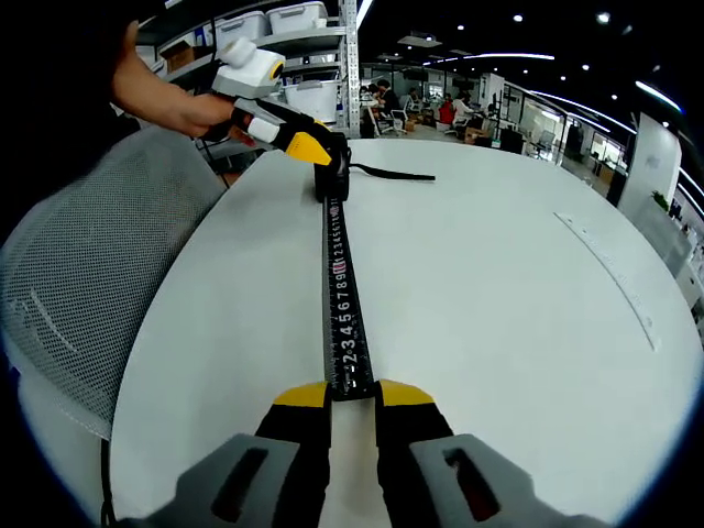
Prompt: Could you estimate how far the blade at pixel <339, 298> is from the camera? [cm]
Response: 16.3 centimetres

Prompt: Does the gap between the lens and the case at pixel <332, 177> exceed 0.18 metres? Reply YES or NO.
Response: YES

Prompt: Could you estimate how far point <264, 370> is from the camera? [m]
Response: 0.133 metres

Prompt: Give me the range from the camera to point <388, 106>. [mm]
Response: 3404 millimetres

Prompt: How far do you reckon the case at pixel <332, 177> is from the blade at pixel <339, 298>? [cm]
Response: 17.2 centimetres

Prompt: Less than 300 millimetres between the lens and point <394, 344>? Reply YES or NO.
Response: YES

